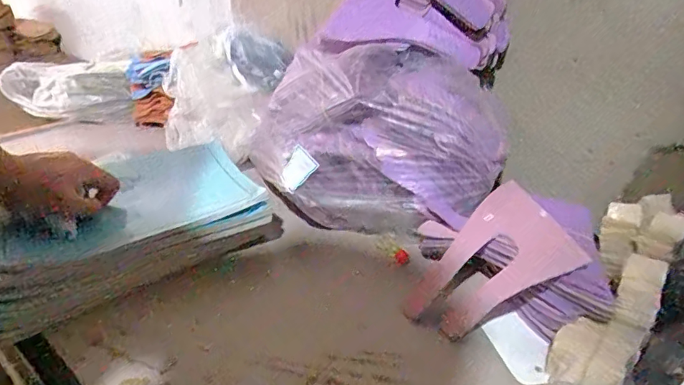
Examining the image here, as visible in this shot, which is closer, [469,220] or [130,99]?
[469,220]

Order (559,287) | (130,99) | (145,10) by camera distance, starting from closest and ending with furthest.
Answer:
(559,287)
(130,99)
(145,10)

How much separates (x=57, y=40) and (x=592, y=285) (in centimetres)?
186.5

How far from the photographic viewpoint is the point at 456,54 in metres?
0.581

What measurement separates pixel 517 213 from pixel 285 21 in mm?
594

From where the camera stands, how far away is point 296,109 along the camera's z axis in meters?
0.609

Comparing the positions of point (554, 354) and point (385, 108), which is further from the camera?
point (385, 108)

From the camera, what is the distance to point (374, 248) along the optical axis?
59.7cm

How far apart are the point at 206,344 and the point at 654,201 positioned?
1.560 ft

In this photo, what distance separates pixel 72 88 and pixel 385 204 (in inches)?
28.06

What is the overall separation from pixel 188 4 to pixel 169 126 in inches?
15.83

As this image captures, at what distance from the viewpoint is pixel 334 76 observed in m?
0.576

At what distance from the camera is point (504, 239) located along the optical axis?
0.500 meters

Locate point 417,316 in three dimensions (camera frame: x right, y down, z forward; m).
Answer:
(0.075, 0.125, 0.497)

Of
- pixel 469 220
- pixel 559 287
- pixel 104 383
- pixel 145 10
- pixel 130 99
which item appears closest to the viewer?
pixel 104 383

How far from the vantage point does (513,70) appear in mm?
680

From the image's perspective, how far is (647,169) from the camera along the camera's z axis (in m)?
0.509

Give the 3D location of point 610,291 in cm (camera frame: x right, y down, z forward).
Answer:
(22.6, 8.3, 41.6)

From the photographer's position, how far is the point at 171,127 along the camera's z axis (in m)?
0.826

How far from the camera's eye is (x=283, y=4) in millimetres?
895

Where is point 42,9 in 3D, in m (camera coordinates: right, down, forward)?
(-1.016, -0.623, 1.681)

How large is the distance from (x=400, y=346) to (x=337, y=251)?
0.160m

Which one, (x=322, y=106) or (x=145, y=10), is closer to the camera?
(x=322, y=106)
